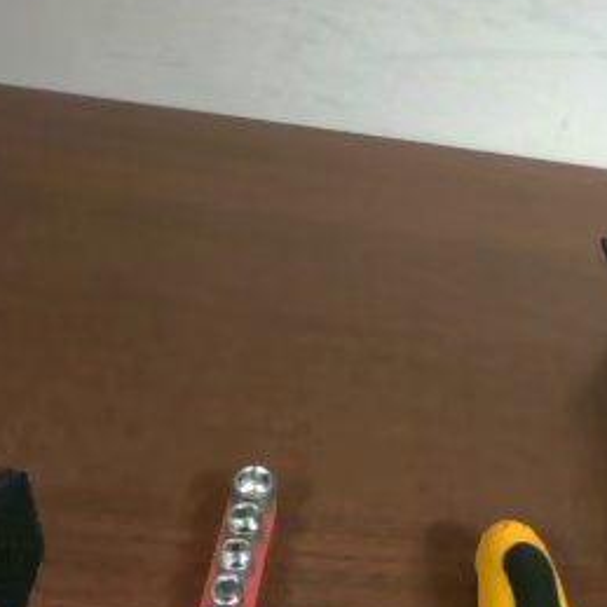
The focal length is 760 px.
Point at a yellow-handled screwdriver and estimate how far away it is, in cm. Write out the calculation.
Location: (523, 598)
Edge pixels: (478, 591), (562, 586)
Span in the image = sqrt((562 - 478)^2 + (591 - 586)^2) = 84 px
Physical span ≈ 2.8 cm
Distance = focal length * physical span / span in the image = 760 * 2.8 / 84 = 25.3 cm
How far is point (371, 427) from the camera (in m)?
0.34
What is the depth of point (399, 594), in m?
0.27
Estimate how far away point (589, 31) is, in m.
0.59
